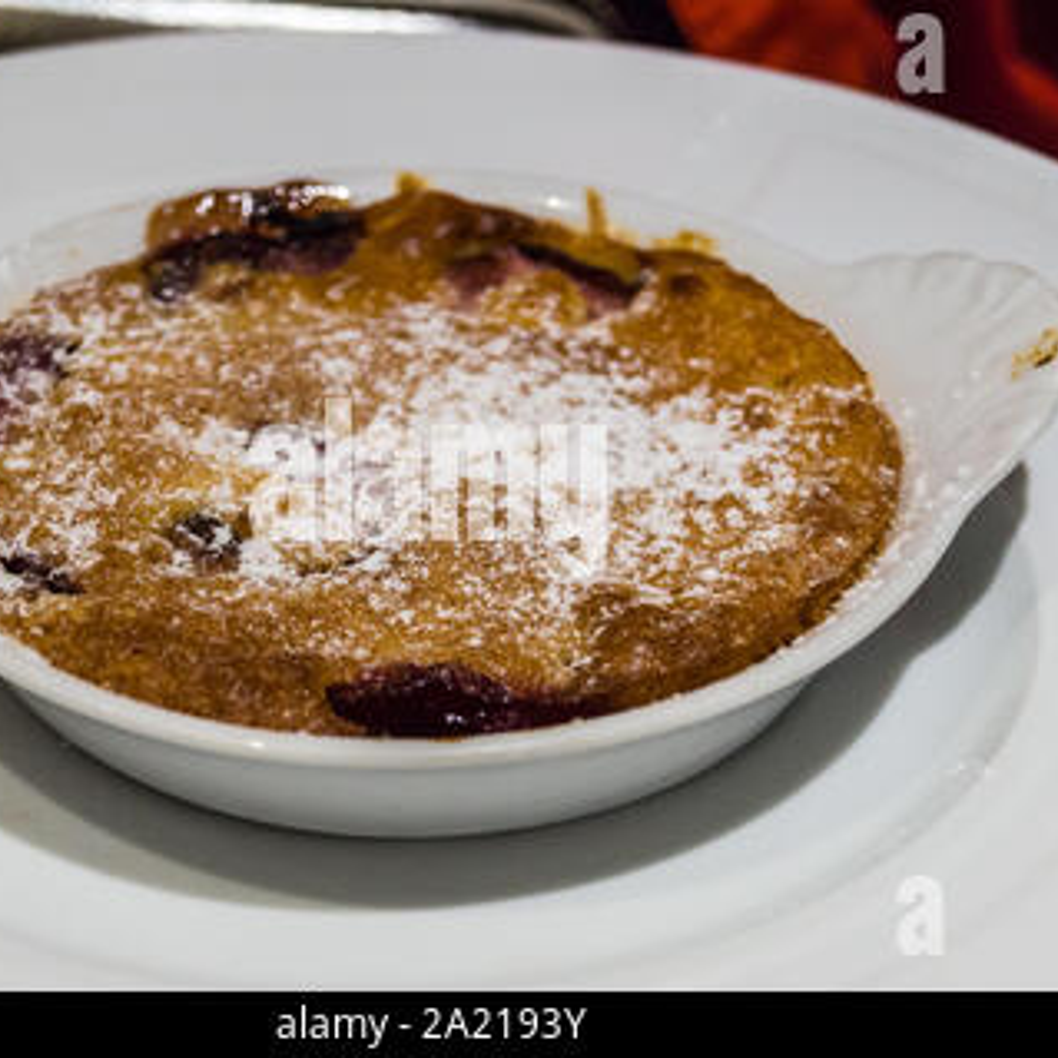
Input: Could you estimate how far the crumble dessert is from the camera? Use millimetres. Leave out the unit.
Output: 352
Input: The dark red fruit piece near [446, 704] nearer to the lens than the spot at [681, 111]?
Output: Yes.
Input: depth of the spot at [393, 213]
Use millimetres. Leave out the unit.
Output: 404
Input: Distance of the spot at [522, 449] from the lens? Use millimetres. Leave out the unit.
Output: 361
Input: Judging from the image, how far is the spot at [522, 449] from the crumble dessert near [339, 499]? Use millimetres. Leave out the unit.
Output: 25
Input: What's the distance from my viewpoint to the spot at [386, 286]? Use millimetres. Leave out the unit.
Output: 397
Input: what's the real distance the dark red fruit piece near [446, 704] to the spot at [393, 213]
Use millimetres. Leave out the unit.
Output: 108
